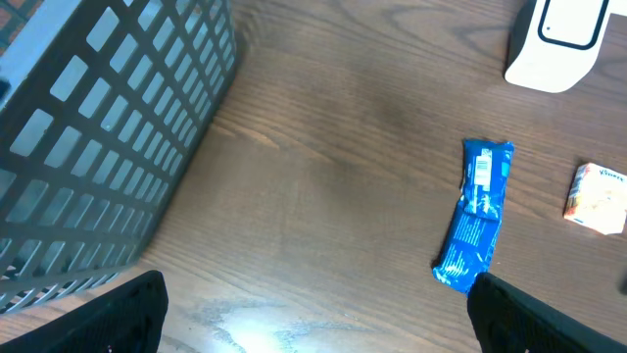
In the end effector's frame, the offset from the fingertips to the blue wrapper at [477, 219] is 19.2 centimetres to the right, 13.8 centimetres down and 24.5 centimetres forward.
